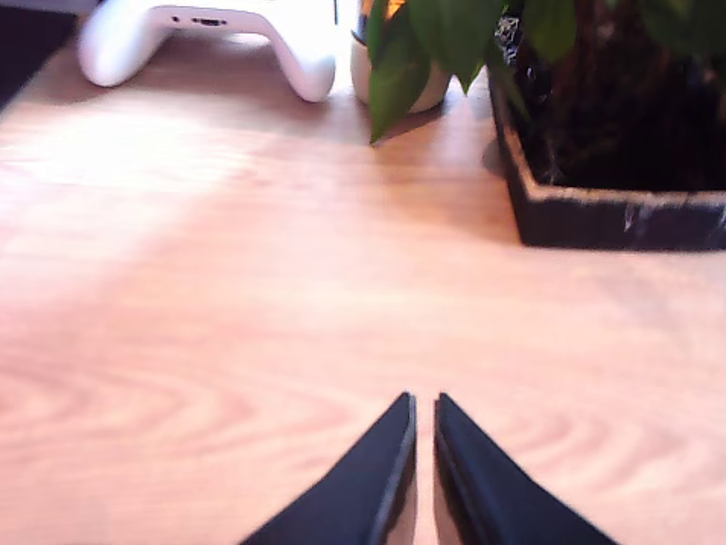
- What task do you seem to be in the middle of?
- No clear task is under way, as my gripper is empty and over a bare part of the table.
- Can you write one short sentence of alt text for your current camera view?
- A robot gripper points across a wood-grain table towards a white game controller and a leafy plant.
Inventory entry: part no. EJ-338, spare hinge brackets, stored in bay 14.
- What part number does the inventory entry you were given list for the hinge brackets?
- The part number listed is EJ-338.
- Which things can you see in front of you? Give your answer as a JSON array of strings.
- ["white game controller", "green leafy plant", "black planter", "small pale round container", "wooden table", "dark gripper fingers"]
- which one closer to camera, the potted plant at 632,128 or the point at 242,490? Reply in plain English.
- The point at 242,490, by the look of it.
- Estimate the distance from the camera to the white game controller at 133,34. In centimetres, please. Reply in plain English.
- The depth is 43.5 centimeters.
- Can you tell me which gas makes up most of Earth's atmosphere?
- Nitrogen
